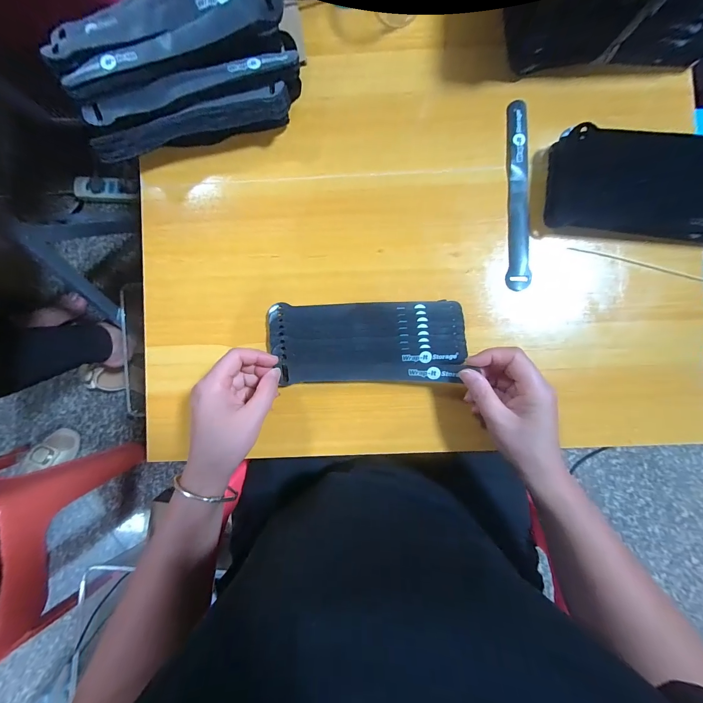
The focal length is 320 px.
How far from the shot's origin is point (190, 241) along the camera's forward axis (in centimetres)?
35.1

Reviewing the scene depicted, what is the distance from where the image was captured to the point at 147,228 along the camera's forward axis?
1.146 ft

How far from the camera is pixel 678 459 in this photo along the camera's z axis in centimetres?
88.1

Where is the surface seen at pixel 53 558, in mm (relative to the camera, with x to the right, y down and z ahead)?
(-823, 572, 876)

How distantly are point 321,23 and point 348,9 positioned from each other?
0.038 metres

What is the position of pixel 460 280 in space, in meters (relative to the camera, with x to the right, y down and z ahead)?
(0.118, -0.077, 0.342)

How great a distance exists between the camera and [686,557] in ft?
3.034

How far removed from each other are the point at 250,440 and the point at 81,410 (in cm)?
85.9

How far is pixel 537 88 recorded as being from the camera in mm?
367

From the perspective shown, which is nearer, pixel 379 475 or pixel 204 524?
pixel 204 524

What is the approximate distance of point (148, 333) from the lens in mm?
342

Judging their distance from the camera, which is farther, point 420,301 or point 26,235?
point 26,235

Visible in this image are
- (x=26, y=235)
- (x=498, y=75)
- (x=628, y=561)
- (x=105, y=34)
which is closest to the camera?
(x=628, y=561)

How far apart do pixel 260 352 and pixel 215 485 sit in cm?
12.1

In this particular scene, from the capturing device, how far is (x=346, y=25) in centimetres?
37.1

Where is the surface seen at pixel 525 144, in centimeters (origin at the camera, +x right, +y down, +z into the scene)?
(19.2, -22.9, 35.1)

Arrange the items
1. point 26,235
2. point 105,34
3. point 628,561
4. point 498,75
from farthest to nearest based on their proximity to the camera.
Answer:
point 26,235, point 498,75, point 105,34, point 628,561

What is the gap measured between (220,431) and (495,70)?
48.7cm

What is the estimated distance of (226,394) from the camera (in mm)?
276

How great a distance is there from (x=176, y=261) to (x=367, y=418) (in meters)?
0.271

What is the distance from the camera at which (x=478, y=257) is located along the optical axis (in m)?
0.341

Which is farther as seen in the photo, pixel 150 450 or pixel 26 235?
pixel 26 235

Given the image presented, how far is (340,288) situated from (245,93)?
21.5cm
